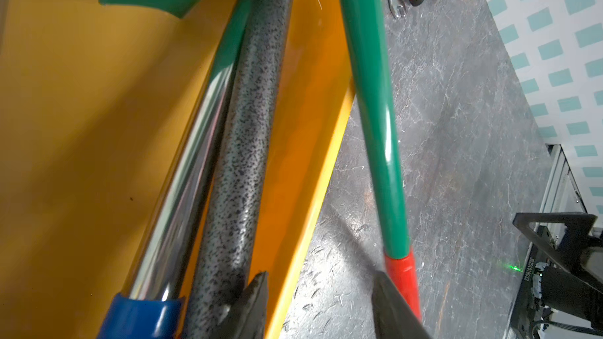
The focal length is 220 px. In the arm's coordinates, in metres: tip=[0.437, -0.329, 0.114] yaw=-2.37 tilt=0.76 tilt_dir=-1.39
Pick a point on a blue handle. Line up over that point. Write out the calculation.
Blue handle: at (135, 338)
Where the gripper would land: (298, 273)
Error right in the image ≈ -0.064 m
Error up in the image ≈ -0.009 m
Image right, in the arm's axes = (cos(yaw), sin(yaw)) = (cos(-2.37), sin(-2.37)) = (-0.717, -0.697)
Image up, in the arm's axes = (-sin(yaw), cos(yaw)) = (0.697, -0.717)
Move = error right · image right + error up · image up = -0.064 · (-0.717, -0.697) + (-0.009) · (0.697, -0.717) = (0.040, 0.051) m
Goal = tip + move = (0.437, -0.329) + (0.040, 0.051) = (0.477, -0.278) m
Length of the move = √(0.040² + 0.051²) = 0.065 m
Already lined up (within 0.02 m)? 0.065 ≥ 0.02, so no
